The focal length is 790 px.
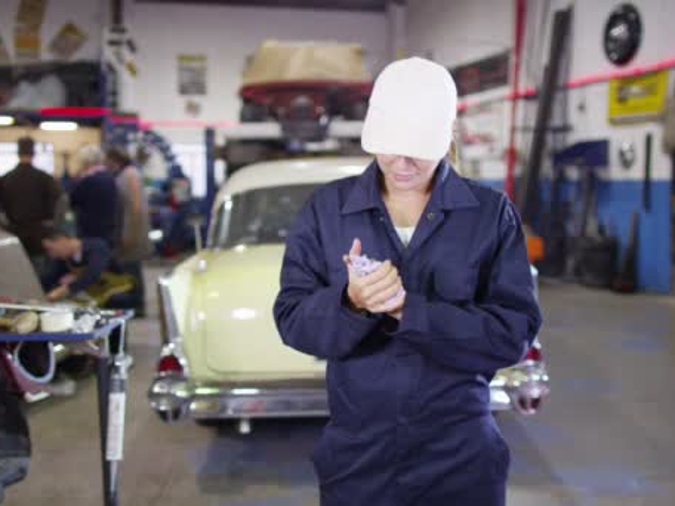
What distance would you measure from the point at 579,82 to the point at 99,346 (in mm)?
11100

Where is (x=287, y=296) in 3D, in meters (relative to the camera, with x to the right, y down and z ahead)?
(-0.12, 0.10, 1.84)

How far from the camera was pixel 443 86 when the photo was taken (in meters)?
1.72

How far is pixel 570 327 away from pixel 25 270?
549 centimetres

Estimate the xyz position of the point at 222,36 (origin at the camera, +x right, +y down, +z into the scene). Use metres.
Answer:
(-2.88, -5.44, 19.77)

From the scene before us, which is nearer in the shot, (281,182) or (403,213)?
(403,213)

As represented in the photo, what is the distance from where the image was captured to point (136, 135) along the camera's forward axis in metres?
15.4

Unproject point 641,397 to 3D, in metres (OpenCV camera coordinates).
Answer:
(2.20, 1.05, 5.80)

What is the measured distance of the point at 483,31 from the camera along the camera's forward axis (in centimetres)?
1613

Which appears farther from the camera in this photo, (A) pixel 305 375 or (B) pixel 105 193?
(B) pixel 105 193

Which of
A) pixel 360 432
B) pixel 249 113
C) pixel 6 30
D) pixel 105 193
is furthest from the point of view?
pixel 6 30

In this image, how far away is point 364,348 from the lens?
1826 millimetres

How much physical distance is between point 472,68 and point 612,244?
6571mm

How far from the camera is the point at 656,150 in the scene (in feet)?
35.8

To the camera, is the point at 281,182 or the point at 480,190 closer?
the point at 480,190

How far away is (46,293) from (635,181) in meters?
8.31

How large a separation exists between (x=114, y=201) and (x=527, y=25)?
953cm

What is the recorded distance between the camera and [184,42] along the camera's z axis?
19.6m

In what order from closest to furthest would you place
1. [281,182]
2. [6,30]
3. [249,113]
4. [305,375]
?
1. [305,375]
2. [281,182]
3. [249,113]
4. [6,30]

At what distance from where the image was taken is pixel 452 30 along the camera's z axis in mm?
17600

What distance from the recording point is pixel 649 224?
11016mm

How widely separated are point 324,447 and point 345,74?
7.74m

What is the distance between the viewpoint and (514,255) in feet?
5.94
